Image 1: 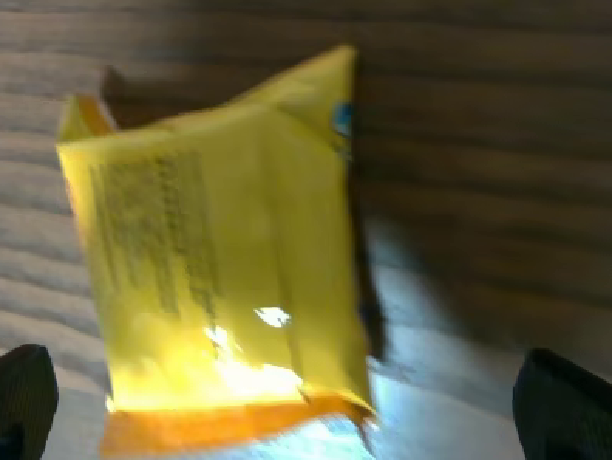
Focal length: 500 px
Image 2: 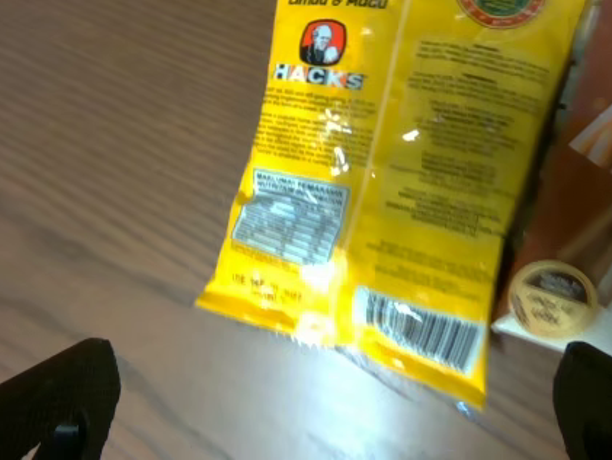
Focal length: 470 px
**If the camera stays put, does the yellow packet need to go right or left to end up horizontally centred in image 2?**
Left.

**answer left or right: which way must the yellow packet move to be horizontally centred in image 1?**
Right.

